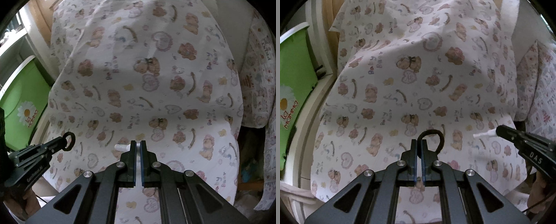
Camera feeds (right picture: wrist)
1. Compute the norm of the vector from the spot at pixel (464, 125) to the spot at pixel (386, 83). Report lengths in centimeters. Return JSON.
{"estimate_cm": 18.9}
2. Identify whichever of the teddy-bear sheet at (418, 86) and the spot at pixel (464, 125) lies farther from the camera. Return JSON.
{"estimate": "spot at pixel (464, 125)"}
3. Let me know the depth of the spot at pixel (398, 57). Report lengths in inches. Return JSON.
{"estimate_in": 5.4}
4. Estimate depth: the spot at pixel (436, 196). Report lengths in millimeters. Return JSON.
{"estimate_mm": 142}
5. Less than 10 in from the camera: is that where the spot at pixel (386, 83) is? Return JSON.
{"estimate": true}
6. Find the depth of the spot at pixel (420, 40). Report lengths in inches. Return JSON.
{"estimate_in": 4.8}
